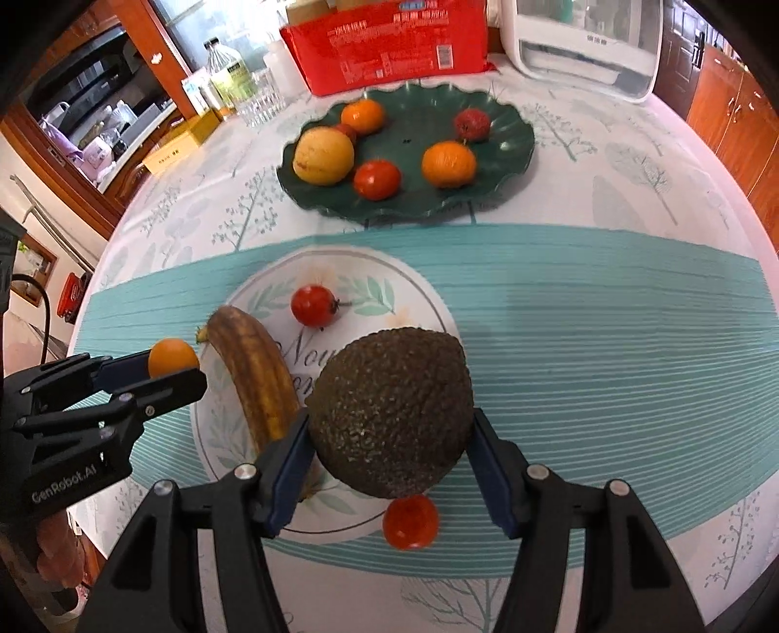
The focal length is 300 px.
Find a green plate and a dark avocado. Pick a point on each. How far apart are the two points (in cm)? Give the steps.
Green plate: pixel (420, 115), depth ~ 25.8 cm
Dark avocado: pixel (390, 403), depth ~ 8.8 cm
Gap across the image ~ 26.2 cm
Depth gap = 25.8 - 8.8 = 17.0 cm
Distance = sqrt(gap across the image**2 + depth gap**2) = sqrt(26.2**2 + 17.0**2) = 31.2 cm
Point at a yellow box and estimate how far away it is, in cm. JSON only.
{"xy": [190, 135], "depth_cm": 37.8}
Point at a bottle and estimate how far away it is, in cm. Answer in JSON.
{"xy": [296, 86], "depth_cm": 41.6}
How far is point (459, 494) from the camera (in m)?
0.139
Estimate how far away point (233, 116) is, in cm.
43.4
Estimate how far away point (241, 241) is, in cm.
24.5
